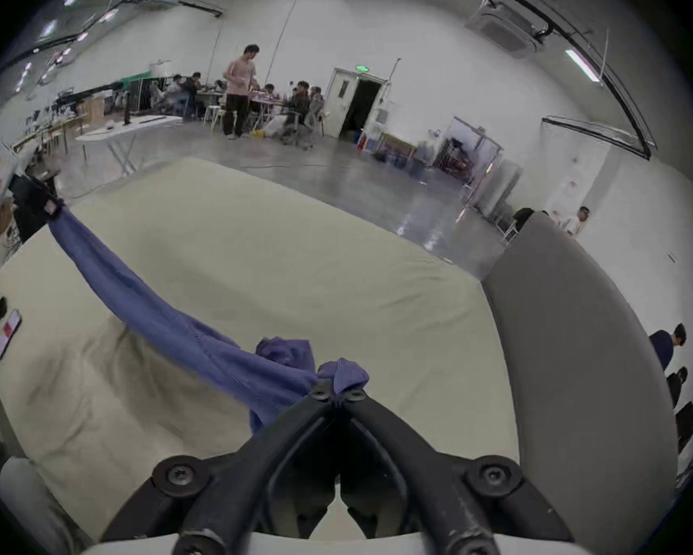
(1) Could you estimate how far pixel 293,96 is from the camera?
Solution: 11.0 feet
(2) Could you estimate how far pixel 144,223 is from the camera?
Solution: 1.9 feet
(3) Could you estimate how far pixel 403,255 is from the camera?
Solution: 3.2 feet
